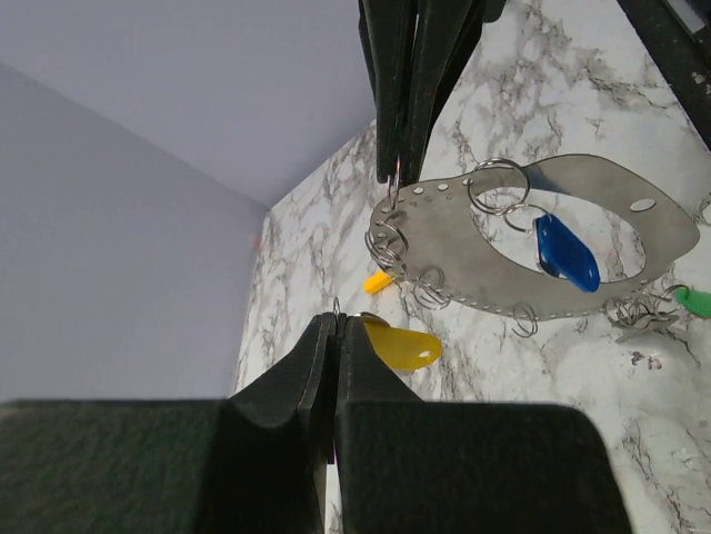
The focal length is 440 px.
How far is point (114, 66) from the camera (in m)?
0.718
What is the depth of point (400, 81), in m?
0.150
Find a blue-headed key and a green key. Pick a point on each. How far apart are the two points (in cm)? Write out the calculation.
Blue-headed key: pixel (563, 255), depth ≈ 17.3 cm
Green key: pixel (694, 305), depth ≈ 29.0 cm
Difference in the image plane ≈ 14.8 cm
Depth difference = 29.0 - 17.3 = 11.7 cm
Distance = sqrt(difference in the image plane^2 + depth difference^2) = sqrt(14.8^2 + 11.7^2) = 18.9 cm
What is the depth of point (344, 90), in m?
0.748
